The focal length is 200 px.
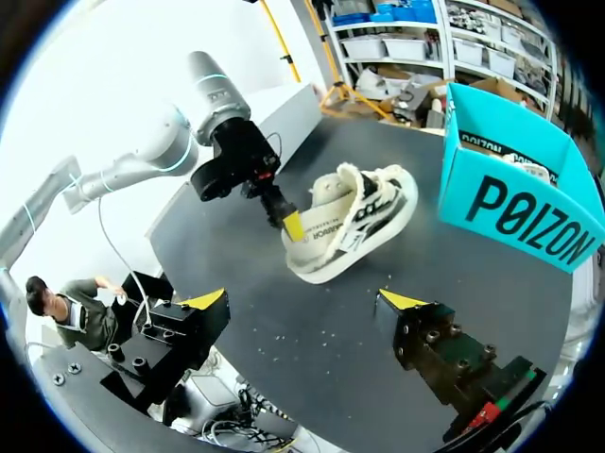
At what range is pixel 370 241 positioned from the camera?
0.283m

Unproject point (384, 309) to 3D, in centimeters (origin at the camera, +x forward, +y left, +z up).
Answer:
(9.6, -4.4, -4.6)

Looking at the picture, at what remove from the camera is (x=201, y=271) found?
1.339 ft

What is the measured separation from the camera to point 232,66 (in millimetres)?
1310

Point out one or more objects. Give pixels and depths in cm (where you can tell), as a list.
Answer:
- sneaker [352,220]: 24.0 cm
- box [510,193]

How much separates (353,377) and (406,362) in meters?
0.209

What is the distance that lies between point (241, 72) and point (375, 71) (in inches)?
61.35

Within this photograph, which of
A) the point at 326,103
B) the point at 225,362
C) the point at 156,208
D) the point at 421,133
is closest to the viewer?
the point at 421,133

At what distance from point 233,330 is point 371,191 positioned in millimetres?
324

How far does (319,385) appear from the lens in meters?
0.216

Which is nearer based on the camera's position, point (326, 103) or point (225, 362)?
point (225, 362)

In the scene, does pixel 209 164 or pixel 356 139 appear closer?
pixel 209 164

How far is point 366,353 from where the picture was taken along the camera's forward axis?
225mm

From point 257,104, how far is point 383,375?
0.699 meters

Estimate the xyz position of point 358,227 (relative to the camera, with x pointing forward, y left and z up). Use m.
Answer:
(0.260, -0.073, -0.004)

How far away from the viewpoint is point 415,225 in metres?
0.305

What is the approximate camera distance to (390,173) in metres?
0.283

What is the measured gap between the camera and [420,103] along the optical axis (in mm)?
1215
